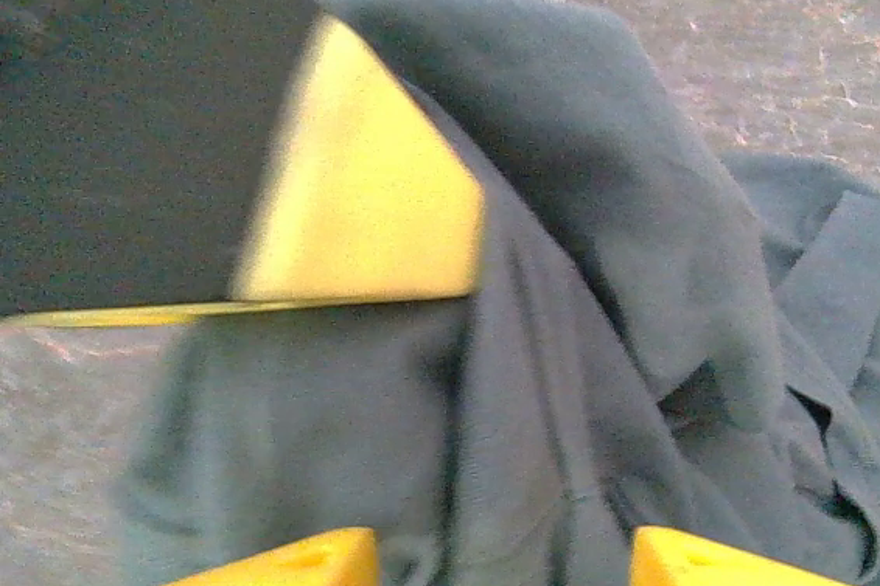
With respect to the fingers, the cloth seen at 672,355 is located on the right.
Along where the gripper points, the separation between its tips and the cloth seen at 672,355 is 5.1 cm.
